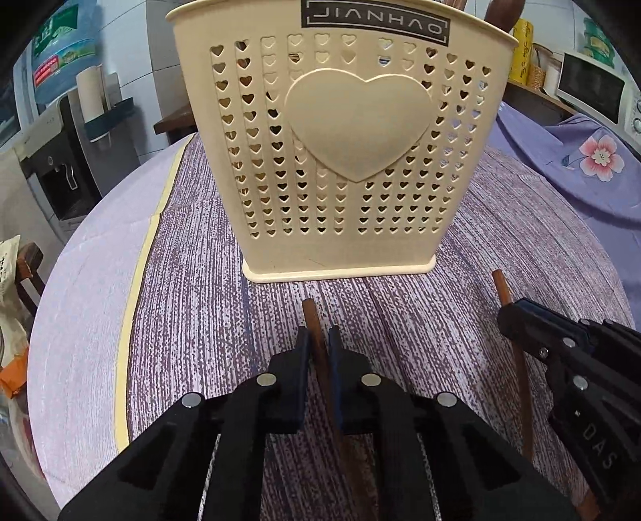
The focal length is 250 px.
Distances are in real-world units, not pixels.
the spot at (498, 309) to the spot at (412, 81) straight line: 15.1 centimeters
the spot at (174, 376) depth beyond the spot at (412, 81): 4.6 centimeters
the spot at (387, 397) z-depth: 6.9 centimeters
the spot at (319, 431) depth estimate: 9.8 centimeters
